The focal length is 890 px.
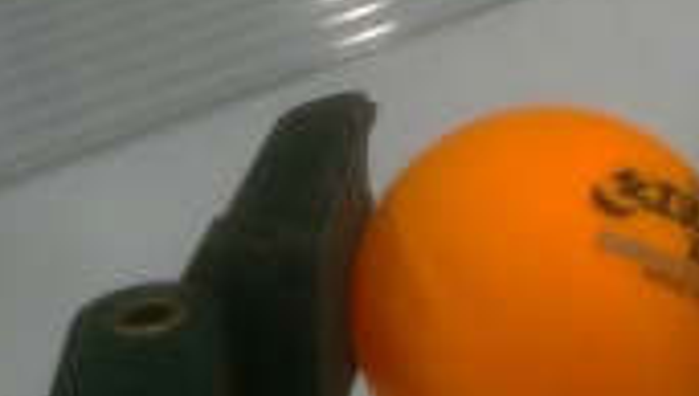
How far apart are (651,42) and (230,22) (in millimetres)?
123

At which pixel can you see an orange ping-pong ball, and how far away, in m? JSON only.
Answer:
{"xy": [553, 291], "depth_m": 0.072}

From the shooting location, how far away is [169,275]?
0.229m

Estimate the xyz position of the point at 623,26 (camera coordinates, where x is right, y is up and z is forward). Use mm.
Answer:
(84, 52, 261)

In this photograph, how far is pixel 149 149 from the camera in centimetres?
25.3

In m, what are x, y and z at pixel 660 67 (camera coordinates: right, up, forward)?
(0.091, 0.038, 0.250)

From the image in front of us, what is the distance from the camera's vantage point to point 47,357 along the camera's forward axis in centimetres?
22.0

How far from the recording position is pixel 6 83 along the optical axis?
231mm

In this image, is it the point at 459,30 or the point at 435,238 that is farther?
the point at 459,30

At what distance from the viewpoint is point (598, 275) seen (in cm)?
7.2

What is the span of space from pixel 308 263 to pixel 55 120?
0.197m

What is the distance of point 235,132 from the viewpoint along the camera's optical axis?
253mm

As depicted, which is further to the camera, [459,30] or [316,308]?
[459,30]

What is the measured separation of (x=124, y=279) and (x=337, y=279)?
0.160 meters

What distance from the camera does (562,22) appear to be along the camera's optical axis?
264 mm

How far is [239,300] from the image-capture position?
0.073 meters
